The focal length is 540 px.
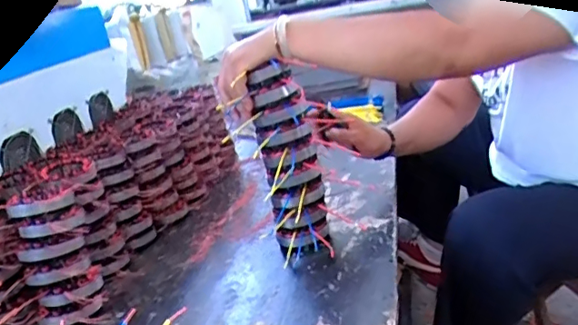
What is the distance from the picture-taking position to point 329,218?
0.880 metres

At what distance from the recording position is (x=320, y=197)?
84.2cm

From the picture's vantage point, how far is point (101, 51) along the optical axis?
1327mm

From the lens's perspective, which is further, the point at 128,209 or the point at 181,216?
the point at 181,216

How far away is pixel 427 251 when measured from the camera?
1.383m

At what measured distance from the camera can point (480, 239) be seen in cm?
86.7

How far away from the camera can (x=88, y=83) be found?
4.161 feet

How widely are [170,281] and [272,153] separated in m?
0.251

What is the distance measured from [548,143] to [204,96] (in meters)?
0.752

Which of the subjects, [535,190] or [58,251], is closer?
[58,251]

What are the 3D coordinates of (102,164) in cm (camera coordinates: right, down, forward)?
(-31.8, 0.4, 92.6)

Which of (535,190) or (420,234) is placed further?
(420,234)

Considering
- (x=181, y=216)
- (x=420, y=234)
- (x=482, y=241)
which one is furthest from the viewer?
(x=420, y=234)

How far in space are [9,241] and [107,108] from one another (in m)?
0.619

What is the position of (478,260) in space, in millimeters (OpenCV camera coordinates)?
(312, 162, 896)

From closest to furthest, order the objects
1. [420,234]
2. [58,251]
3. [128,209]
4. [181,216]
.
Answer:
1. [58,251]
2. [128,209]
3. [181,216]
4. [420,234]

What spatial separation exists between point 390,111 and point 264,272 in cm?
81.8

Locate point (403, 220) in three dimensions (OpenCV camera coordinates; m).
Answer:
(0.303, 0.153, 1.443)

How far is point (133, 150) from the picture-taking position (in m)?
0.984

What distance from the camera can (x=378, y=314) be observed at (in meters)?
0.644

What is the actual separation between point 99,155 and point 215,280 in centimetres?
31.7

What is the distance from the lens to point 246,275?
32.05 inches

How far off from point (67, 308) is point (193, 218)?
0.365m
